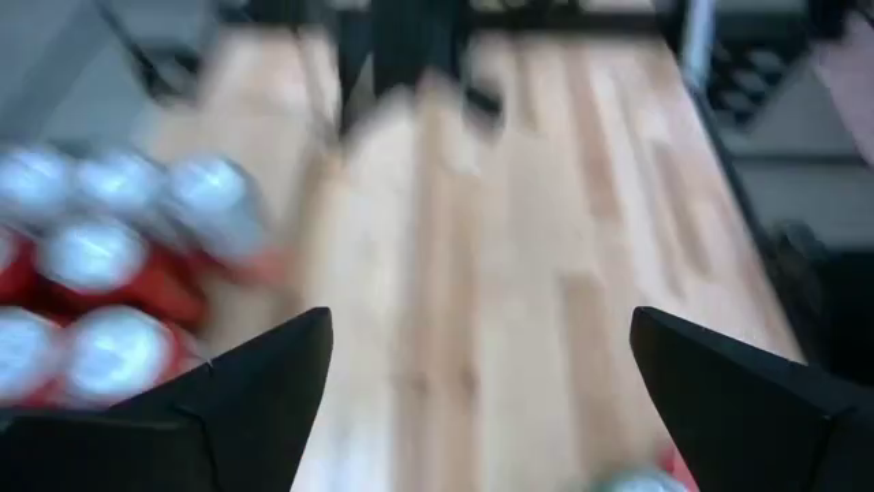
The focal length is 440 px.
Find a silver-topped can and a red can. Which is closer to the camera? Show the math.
Silver-topped can: at (34, 166), depth ~ 32.7 cm
Red can: at (131, 353), depth ~ 25.1 cm
Depths: 25.1 < 32.7
Answer: red can
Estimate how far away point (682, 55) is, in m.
0.69
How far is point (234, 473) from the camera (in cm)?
6.6
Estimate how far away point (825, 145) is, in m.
1.67
